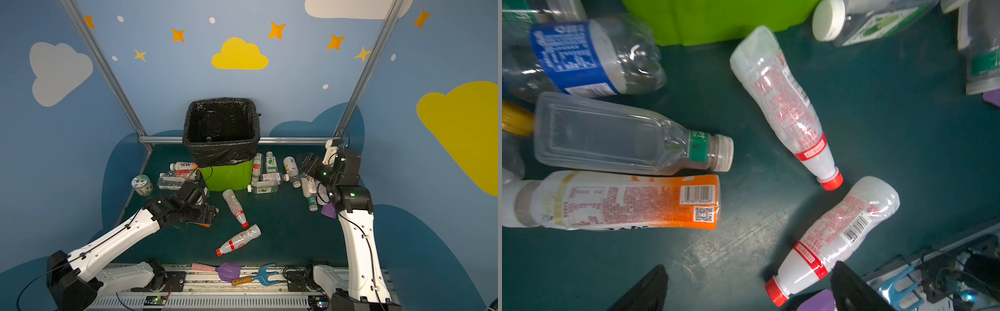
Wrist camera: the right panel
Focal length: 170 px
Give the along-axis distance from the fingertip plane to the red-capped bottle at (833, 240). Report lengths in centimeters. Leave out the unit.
9.6
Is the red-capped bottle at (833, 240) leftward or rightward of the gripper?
right
